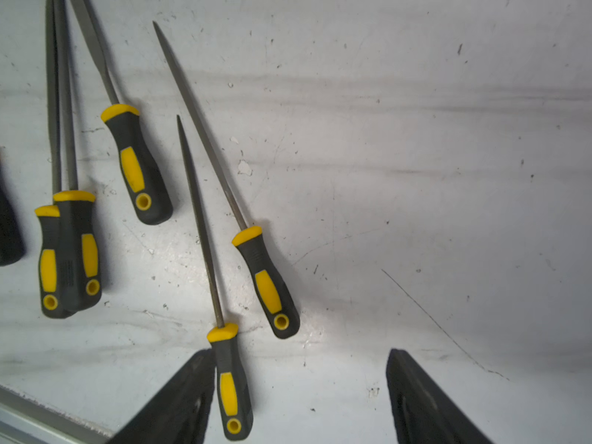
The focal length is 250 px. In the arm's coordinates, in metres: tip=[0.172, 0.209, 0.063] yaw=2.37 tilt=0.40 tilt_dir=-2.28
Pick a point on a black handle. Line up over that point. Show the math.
Black handle: at (147, 190)
Spot straight below the gripper: (307, 307)
Error right in the image ≈ -0.084 m
Error up in the image ≈ 0.063 m
Image right, in the arm's axes = (cos(yaw), sin(yaw)) = (cos(2.37), sin(2.37)) = (-0.717, 0.697)
Image up, in the arm's axes = (-sin(yaw), cos(yaw)) = (-0.697, -0.717)
Move = error right · image right + error up · image up = -0.084 · (-0.717, 0.697) + 0.063 · (-0.697, -0.717) = (0.016, -0.104) m
Goal = tip + move = (0.172, 0.209) + (0.016, -0.104) = (0.188, 0.105) m
Length of the move = √(0.016² + (-0.104)²) = 0.105 m
Lined up to begin with (within 0.02 m)? 0.105 ≥ 0.02, so no
